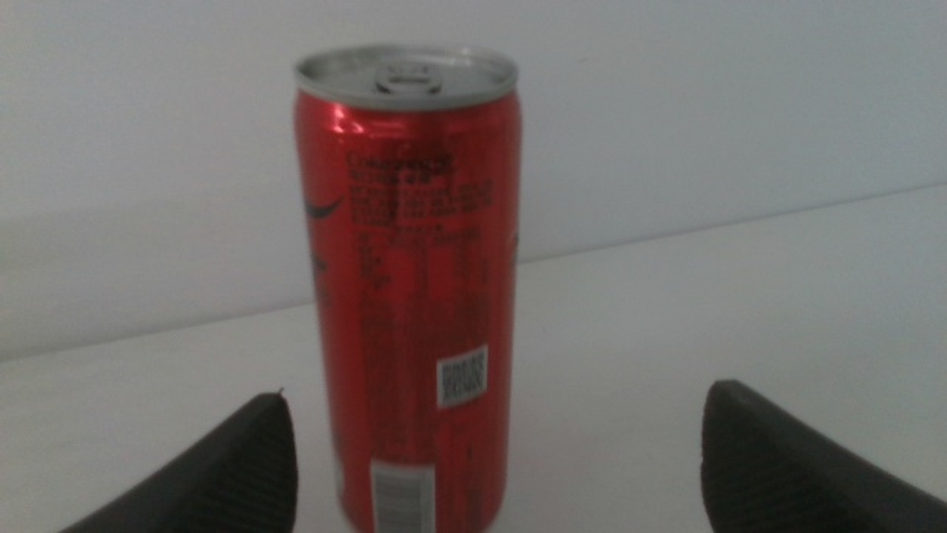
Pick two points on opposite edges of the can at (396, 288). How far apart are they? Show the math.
Actual size ≈ 5.4 cm
Endpoints: (315, 288), (514, 288)
Size in the image = 514 − 315 = 199 px
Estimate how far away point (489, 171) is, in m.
0.16
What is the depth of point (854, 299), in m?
0.35
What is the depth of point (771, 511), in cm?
9.4
